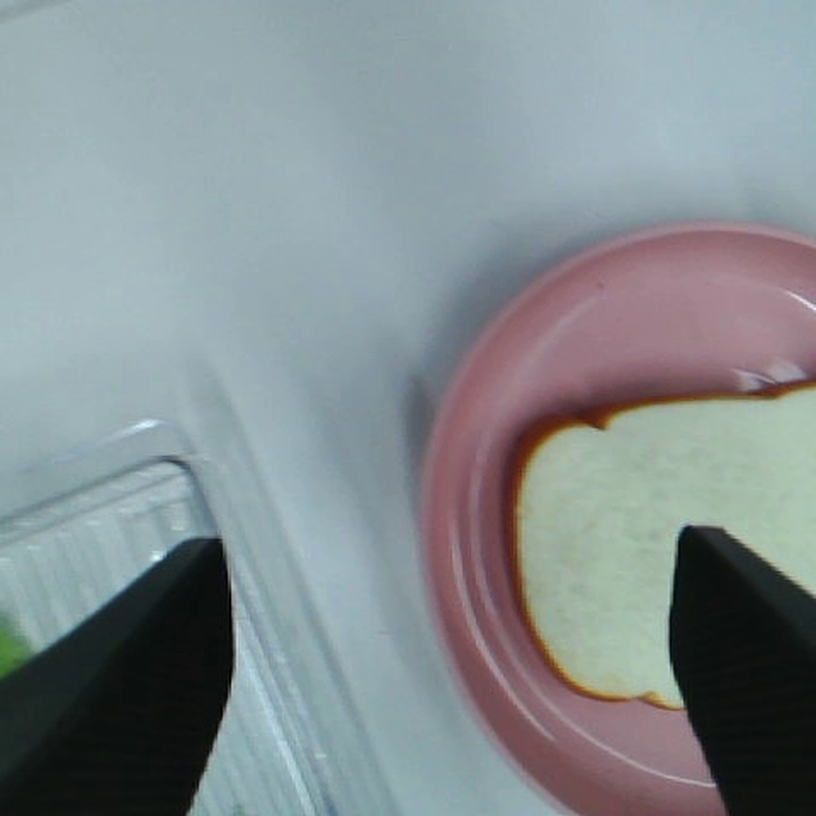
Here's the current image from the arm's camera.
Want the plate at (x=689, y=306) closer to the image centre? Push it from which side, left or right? right
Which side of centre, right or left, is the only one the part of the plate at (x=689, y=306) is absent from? left
